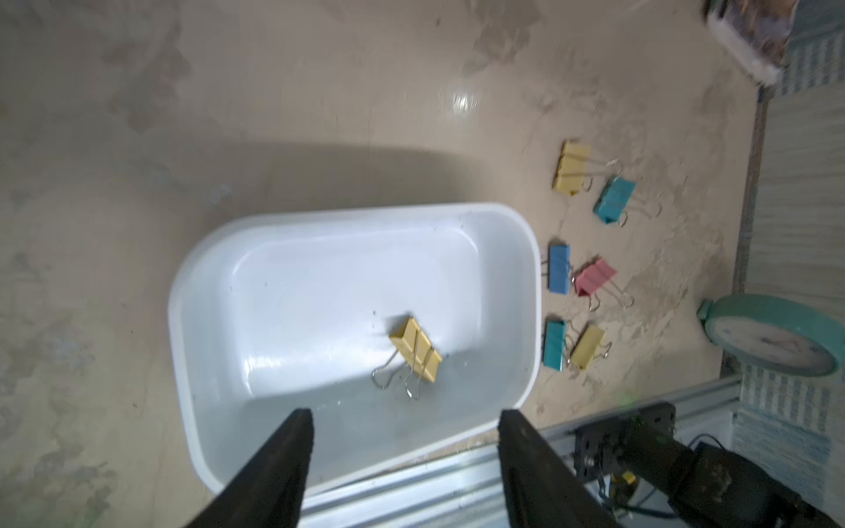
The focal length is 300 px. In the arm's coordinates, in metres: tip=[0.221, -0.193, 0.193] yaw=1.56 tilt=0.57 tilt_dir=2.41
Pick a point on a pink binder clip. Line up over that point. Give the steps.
Pink binder clip: pixel (591, 279)
Where the gripper would land: (331, 312)
Offset right in the picture: about 0.315 m
Offset up in the picture: about 0.009 m
Picture right, in the arm's axes = (cos(yaw), sin(yaw)) = (cos(1.56), sin(1.56)) = (0.011, 1.000)
Picture up, in the arm's axes = (-sin(yaw), cos(yaw)) = (-1.000, 0.011)
Move = offset right * picture right + offset up * picture up = 0.315 * (0.011, 1.000) + 0.009 * (-1.000, 0.011) = (-0.006, 0.315) m
Goal = tip + move = (0.221, -0.193) + (-0.006, 0.315) = (0.215, 0.122) m
Distance to move = sqrt((-0.006)^2 + 0.315^2) = 0.315 m
Lined up to begin with (within 0.02 m)? 0.315 >= 0.02, so no
